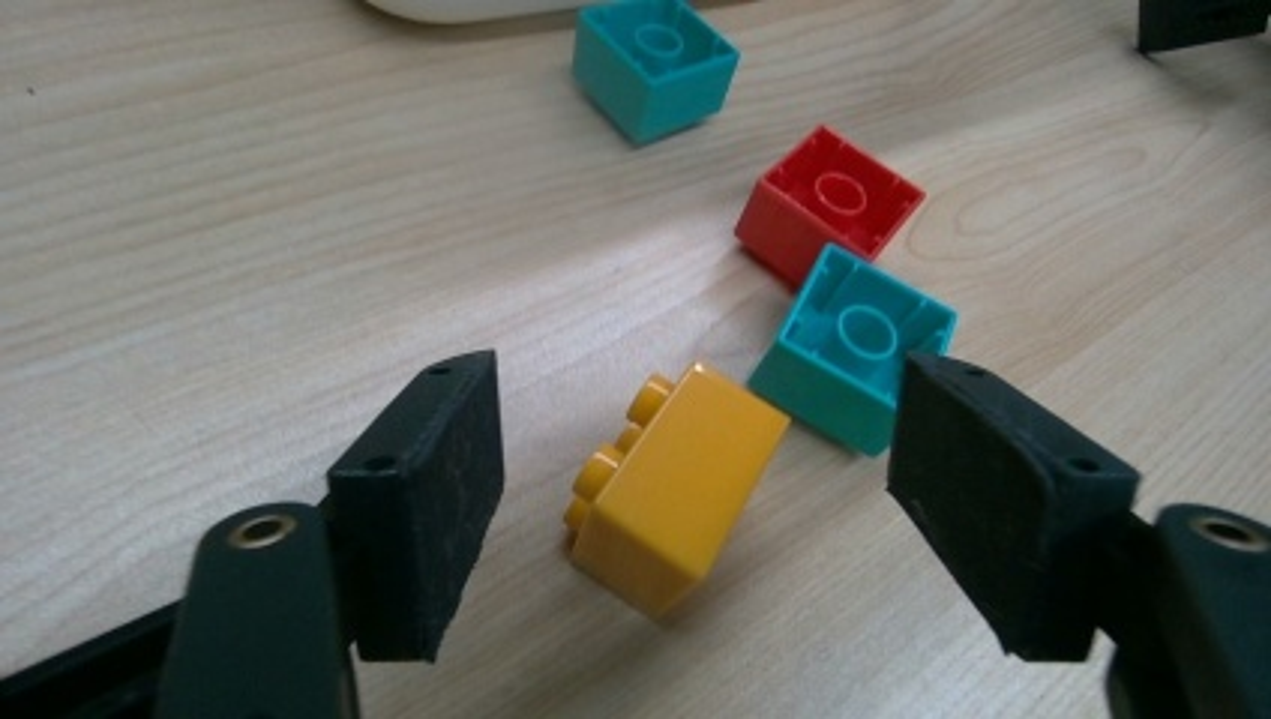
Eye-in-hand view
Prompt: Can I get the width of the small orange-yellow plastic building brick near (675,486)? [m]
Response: ~0.022 m

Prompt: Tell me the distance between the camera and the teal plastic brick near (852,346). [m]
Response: ~0.130 m

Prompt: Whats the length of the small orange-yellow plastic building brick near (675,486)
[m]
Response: ~0.041 m

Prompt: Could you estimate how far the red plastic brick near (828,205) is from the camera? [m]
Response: ~0.150 m

